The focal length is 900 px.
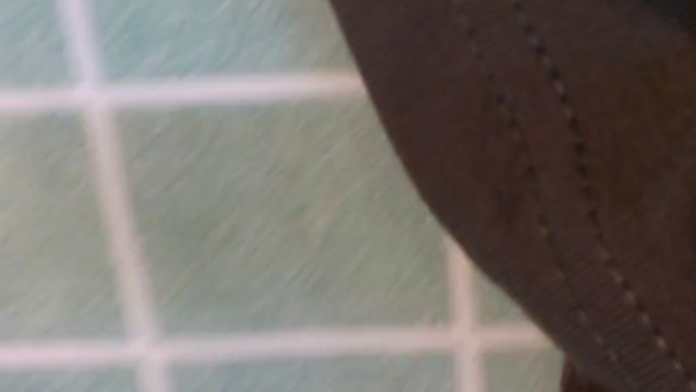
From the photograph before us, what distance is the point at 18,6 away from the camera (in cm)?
12.5

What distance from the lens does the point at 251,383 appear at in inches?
5.33

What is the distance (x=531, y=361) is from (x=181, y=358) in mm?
52

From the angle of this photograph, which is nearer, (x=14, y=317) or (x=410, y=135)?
(x=410, y=135)

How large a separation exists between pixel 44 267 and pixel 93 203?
0.01 metres

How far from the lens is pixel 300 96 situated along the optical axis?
12.4 centimetres

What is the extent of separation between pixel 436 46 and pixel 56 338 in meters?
0.07

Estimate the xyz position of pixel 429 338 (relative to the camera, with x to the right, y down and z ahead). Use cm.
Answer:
(1.2, 2.1, 13.1)

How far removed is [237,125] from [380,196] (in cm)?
2.2

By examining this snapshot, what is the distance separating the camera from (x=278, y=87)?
124 millimetres

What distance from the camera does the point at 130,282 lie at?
0.13 m

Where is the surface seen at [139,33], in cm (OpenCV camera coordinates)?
(-2.8, -2.2, 12.4)

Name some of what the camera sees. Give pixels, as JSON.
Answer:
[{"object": "shirt", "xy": [690, 139]}]

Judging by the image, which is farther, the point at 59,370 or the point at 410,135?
the point at 59,370

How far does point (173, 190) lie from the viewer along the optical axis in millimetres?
129

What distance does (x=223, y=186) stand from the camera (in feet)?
0.42

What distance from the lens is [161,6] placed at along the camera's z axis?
12.3 cm
